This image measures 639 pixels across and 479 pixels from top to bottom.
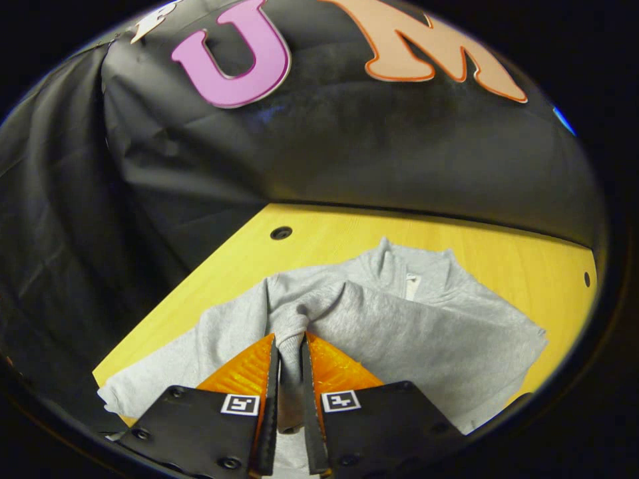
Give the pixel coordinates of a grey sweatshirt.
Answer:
(424, 333)

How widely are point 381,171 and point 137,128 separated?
627 millimetres

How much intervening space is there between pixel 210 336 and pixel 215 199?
420 mm

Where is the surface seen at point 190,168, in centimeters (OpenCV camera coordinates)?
(-32.5, -21.5, 45.2)

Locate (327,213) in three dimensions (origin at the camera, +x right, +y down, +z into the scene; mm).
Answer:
(22, -72, 527)

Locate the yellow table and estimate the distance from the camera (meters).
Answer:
(338, 232), 0.457 meters

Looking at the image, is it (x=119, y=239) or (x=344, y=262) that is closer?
(x=344, y=262)

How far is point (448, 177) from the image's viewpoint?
1.131 ft

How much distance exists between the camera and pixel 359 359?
145mm

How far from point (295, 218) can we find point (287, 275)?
21.8cm

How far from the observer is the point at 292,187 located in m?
0.49

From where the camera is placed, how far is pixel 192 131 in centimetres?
37.9

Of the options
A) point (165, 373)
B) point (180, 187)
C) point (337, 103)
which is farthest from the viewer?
point (180, 187)

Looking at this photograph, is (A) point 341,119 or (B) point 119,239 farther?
(B) point 119,239

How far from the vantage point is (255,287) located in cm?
33.1

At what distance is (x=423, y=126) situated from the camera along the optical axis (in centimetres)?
29.6

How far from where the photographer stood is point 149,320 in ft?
0.94

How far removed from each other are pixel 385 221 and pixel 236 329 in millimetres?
381

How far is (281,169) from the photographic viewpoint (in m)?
0.46
